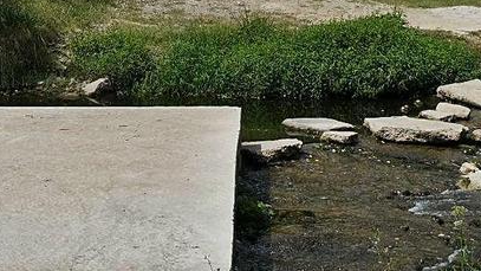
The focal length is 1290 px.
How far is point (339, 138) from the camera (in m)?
13.266
